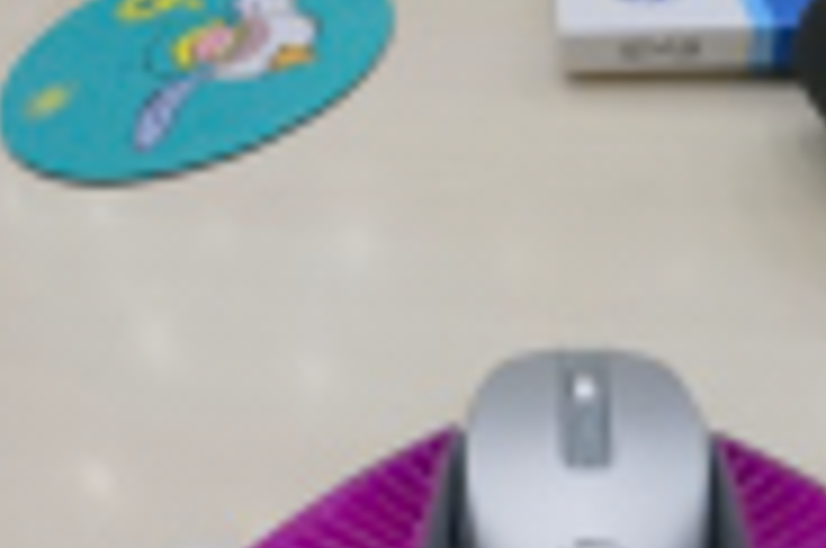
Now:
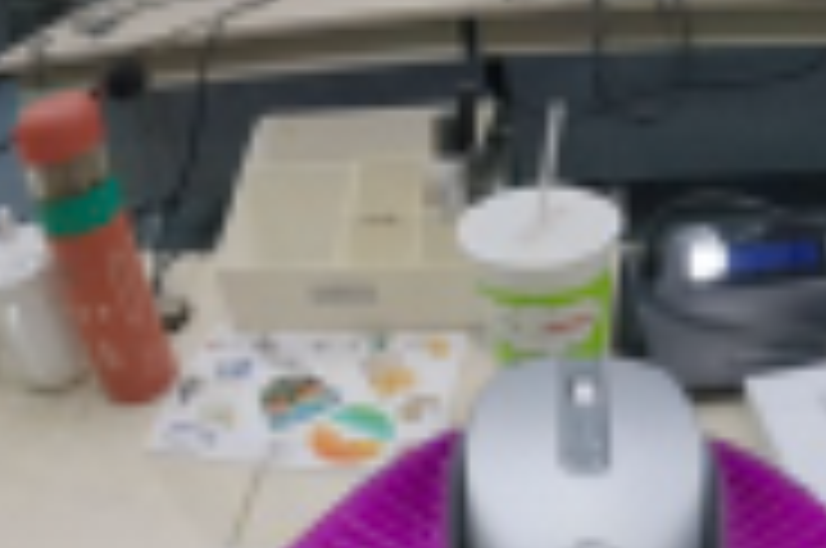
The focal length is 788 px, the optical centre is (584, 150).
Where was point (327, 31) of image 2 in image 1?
out of view
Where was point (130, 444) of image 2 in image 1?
out of view
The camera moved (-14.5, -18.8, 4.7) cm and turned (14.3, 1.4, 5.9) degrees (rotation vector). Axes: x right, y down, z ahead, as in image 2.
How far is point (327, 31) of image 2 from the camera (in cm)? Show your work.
In image 1: out of view, so can't triangulate
Estimated depth ≈ 157.0 cm
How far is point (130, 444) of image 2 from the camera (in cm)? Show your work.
In image 1: out of view, so can't triangulate
Estimated depth ≈ 44.4 cm
